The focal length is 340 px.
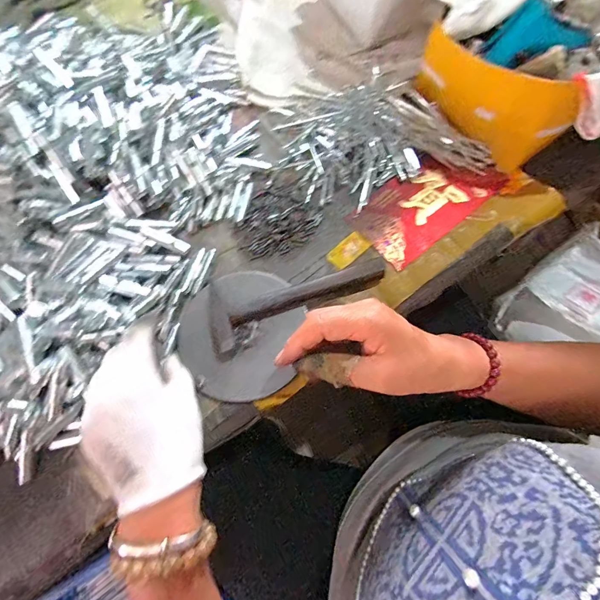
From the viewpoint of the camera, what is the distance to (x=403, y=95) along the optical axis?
1.299 ft

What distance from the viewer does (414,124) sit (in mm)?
377

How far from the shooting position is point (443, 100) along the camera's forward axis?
379mm

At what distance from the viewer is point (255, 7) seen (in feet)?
1.558

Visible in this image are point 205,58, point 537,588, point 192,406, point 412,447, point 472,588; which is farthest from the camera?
point 205,58

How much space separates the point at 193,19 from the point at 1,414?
0.530m

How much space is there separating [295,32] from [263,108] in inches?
5.03

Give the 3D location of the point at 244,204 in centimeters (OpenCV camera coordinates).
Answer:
(-6.2, -10.7, 38.2)

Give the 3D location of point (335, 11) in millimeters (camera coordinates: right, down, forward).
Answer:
(49, -398, 472)

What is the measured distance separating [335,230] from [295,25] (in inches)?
12.15

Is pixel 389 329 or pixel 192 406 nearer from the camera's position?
pixel 389 329

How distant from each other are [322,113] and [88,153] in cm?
25.5

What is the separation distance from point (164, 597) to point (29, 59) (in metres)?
0.506

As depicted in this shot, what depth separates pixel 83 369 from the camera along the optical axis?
1.016ft

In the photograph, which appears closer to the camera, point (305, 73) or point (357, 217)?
point (357, 217)

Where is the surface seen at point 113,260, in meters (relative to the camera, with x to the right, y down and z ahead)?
(-0.188, -0.040, 0.345)

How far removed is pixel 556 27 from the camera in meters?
0.303

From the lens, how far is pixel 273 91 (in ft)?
1.410

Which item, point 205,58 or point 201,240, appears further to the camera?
point 205,58

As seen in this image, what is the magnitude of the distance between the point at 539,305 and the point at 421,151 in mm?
525

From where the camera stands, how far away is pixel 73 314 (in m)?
0.318

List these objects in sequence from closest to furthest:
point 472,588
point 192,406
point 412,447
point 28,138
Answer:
point 472,588 < point 192,406 < point 28,138 < point 412,447

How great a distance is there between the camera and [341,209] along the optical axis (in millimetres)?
378
